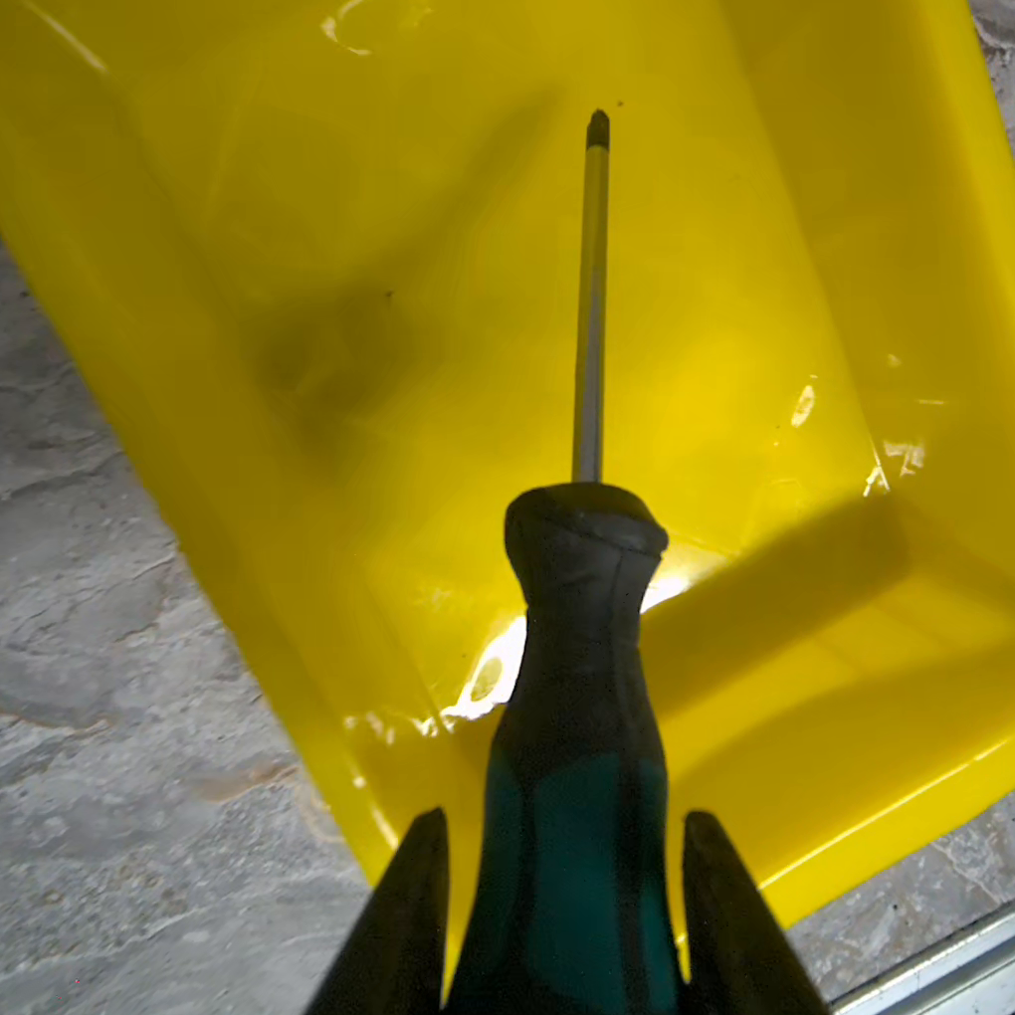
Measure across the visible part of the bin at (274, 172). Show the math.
True size ~ 17.5 cm
Edges: (159, 505), (976, 30)
Size in pixels = sqrt((976 - 159)**2 + (505 - 30)**2) = 945 px
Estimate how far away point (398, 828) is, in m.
0.133
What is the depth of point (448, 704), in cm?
20.5
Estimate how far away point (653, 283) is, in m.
0.198
